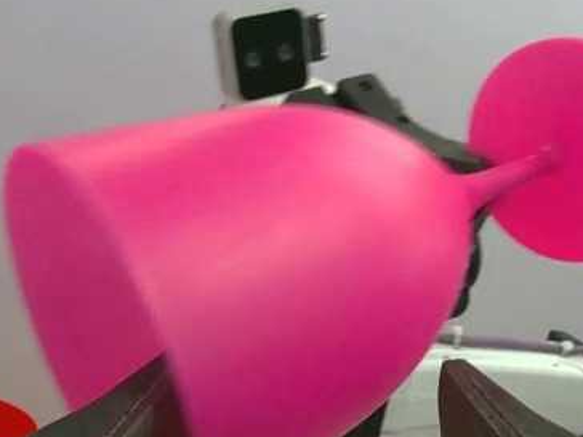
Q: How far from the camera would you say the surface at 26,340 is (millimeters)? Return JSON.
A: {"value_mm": 831}
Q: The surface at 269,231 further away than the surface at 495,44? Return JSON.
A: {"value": false}
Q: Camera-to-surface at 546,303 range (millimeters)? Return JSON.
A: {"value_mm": 844}
